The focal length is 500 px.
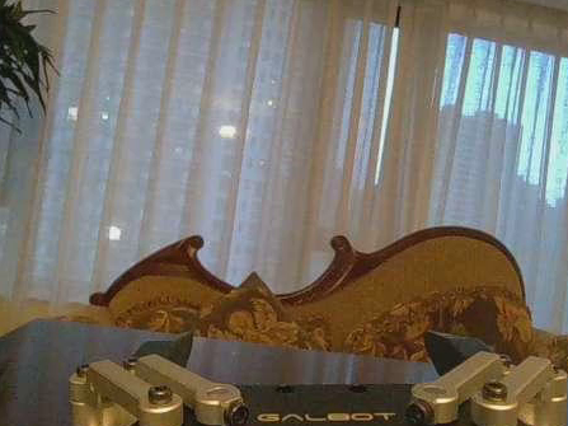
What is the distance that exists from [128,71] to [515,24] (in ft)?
6.70

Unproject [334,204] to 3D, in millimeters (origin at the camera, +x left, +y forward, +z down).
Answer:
(-259, 2543, -44)

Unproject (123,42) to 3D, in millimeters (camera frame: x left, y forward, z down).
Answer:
(762, 2397, -811)

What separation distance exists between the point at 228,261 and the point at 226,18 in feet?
3.90

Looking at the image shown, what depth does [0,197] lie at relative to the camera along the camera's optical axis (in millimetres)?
2307

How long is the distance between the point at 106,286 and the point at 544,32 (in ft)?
8.70

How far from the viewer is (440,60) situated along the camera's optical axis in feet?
8.71

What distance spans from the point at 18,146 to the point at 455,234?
1987 mm

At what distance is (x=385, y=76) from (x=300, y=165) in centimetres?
64.5

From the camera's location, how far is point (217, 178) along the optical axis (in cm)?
245.3

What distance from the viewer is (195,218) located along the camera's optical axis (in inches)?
95.86

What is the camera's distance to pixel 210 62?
245.4 cm

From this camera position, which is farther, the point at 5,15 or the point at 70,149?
the point at 70,149

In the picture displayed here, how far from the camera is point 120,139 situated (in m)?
2.39

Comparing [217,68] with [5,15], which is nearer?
[5,15]

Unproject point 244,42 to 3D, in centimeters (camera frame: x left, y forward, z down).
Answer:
(19.2, 247.8, -83.7)

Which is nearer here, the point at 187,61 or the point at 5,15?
the point at 5,15

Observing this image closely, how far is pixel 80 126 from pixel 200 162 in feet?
1.90

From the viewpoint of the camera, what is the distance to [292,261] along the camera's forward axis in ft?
8.24

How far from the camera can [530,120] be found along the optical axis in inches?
106.84

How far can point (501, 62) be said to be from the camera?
2.70 metres
